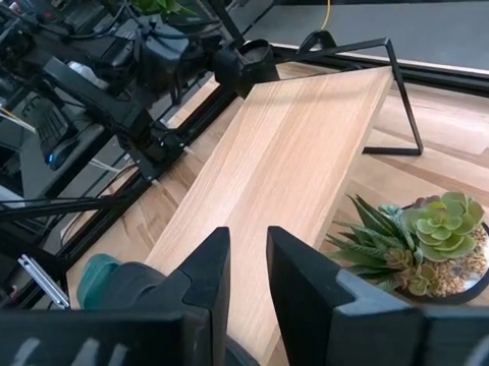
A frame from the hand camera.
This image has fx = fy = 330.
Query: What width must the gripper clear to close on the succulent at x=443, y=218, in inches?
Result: 2.5 in
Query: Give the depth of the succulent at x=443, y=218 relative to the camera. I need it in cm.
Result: 30.1 cm
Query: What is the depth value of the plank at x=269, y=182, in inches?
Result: 14.0 in
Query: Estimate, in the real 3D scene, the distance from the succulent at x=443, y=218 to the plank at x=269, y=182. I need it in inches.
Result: 6.5 in
